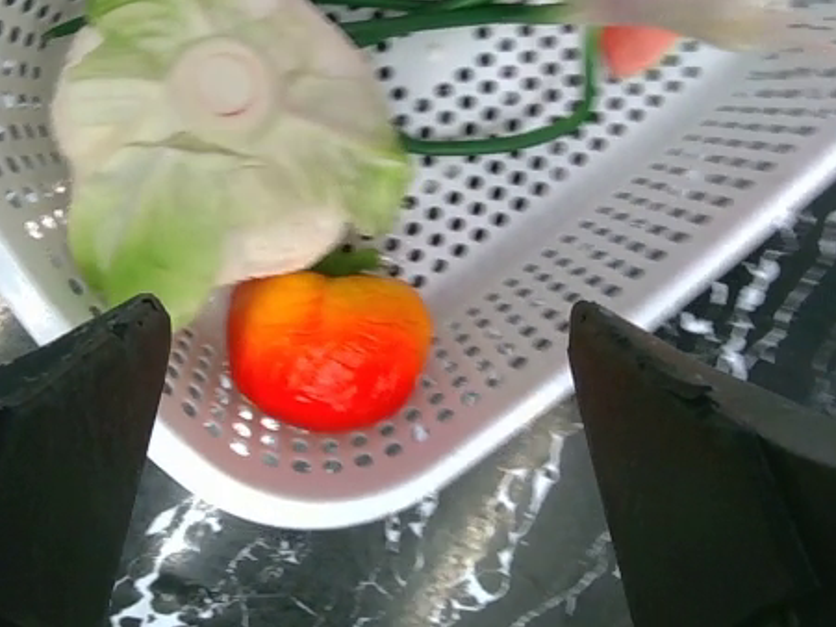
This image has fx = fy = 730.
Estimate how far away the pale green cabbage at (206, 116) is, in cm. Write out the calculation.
True span ~ 10.6 cm
Endpoints: (72, 179), (354, 48)
Span in pixels = sqrt((354 - 72)**2 + (179 - 48)**2) = 311 px
Distance = focal length * true span / span in pixels = 730 * 10.6 / 311 = 24.9 cm
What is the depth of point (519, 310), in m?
0.302
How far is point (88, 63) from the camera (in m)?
0.232
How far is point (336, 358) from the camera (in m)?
0.251
